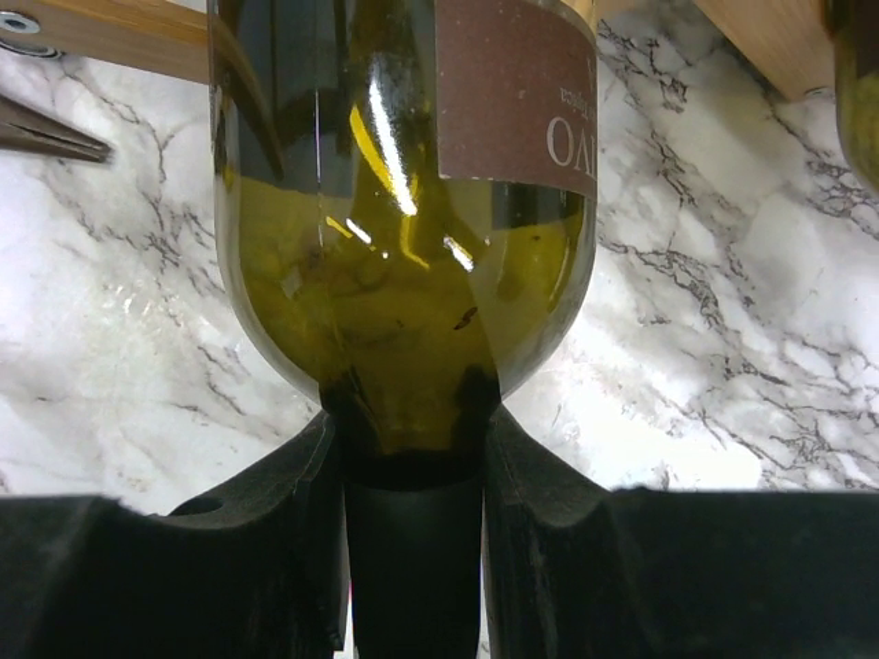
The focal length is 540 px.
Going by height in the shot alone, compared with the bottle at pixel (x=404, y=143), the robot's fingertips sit lower.
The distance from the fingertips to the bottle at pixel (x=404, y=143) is 3.1in.
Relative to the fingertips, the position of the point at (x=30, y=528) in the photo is lower.
